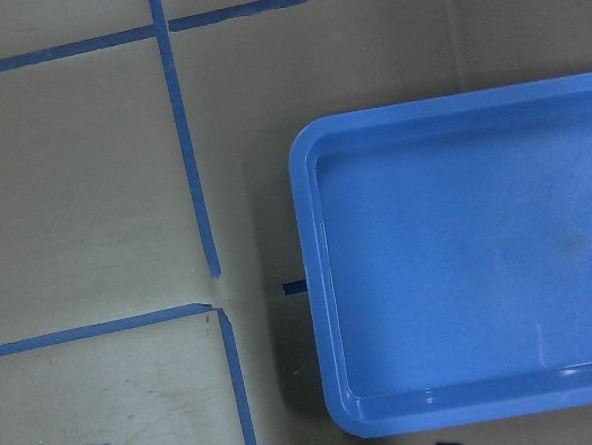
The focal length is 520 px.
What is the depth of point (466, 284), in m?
0.457
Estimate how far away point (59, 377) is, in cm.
47.2
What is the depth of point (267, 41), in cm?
44.7
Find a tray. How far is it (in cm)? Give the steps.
Pixel: (444, 208)
Opposite edges: (437, 98), (487, 419)
Span in pixels = √((487 − 437)² + (419 − 98)²) = 325 px
Physical span ≈ 26.4 cm
Depth = focal length × physical span ÷ span in pixels = 520 × 26.4 ÷ 325 = 42.2 cm
